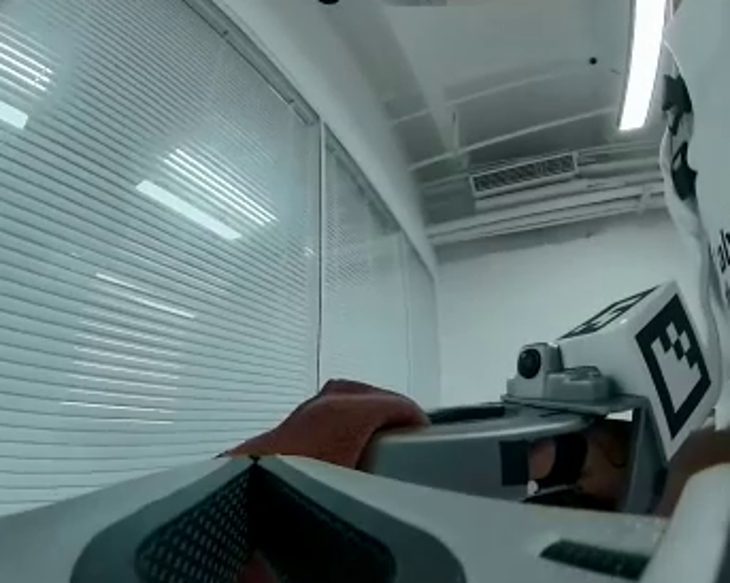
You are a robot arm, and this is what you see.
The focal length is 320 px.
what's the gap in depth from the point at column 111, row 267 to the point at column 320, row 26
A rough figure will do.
1.2 metres
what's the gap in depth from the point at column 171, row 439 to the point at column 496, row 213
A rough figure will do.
2.7 metres
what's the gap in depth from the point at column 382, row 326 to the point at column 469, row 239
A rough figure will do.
1.8 metres
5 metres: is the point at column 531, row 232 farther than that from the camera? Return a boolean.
false
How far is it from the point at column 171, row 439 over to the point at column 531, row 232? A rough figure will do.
4.0 metres
